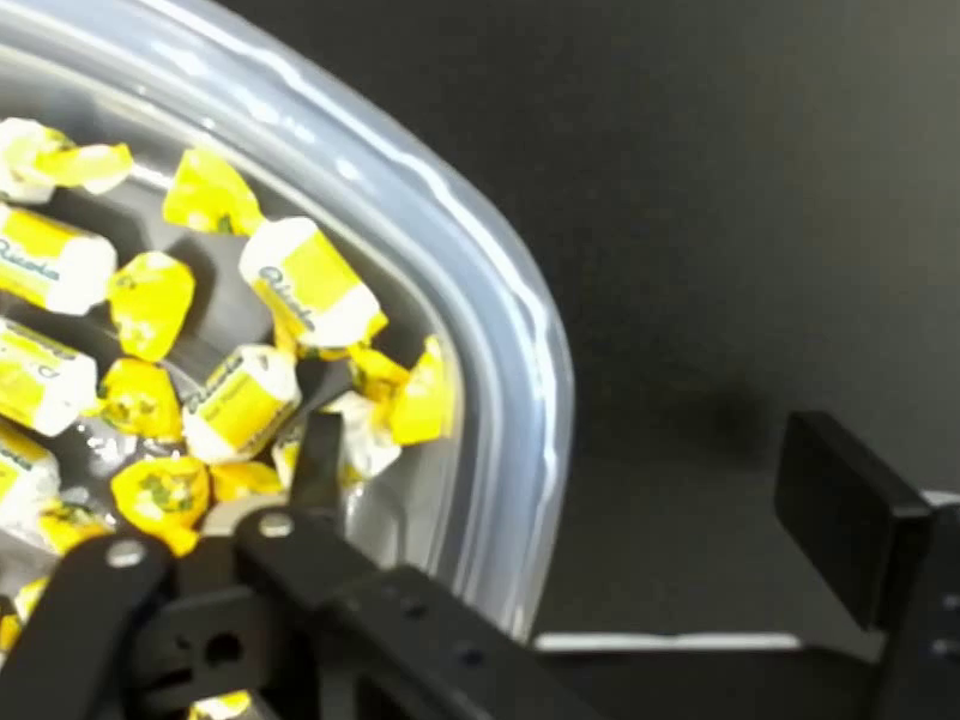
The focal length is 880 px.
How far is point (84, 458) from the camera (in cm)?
17.8
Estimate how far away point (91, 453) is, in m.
0.178
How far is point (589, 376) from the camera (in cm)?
17.1
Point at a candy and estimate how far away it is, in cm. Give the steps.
Location: (24, 375)
Opposite edges: (4, 416), (39, 335)
Size in pixels = sqrt((39 - 4)^2 + (416 - 335)^2) = 88 px
Real size ≈ 1.7 cm
Depth = focal length * real size / size in pixels = 880 * 1.7 / 88 = 17.0 cm
